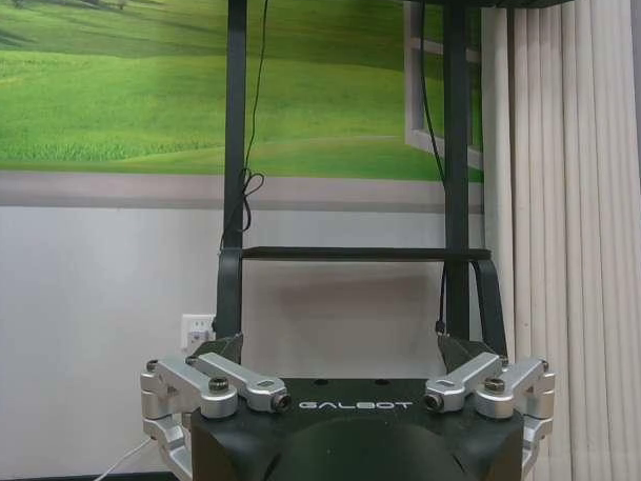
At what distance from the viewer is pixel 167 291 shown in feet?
3.265

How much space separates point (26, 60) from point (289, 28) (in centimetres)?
63.6

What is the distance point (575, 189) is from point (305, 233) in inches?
25.84

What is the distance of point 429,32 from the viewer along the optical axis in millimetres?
1104

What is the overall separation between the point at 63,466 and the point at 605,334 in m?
1.315

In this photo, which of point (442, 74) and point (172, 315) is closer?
point (172, 315)

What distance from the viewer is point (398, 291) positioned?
1.064m

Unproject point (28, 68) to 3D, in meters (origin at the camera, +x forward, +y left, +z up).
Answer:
(0.983, 0.694, 0.409)

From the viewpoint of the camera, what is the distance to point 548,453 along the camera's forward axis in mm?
924

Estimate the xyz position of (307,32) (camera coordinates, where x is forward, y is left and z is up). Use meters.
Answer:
(1.067, 0.032, 0.537)

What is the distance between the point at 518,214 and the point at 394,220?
0.293 metres

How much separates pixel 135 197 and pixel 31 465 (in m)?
0.667

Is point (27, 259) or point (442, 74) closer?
point (27, 259)

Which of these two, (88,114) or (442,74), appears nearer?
(88,114)

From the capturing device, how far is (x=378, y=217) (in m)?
1.065

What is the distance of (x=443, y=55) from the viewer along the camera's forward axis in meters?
1.017

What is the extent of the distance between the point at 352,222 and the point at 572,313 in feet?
1.856

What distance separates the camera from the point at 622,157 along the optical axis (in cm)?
99.6

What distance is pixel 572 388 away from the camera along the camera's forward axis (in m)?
0.955

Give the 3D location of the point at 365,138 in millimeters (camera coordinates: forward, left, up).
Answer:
(1072, -117, 264)

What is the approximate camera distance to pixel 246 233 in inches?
40.33
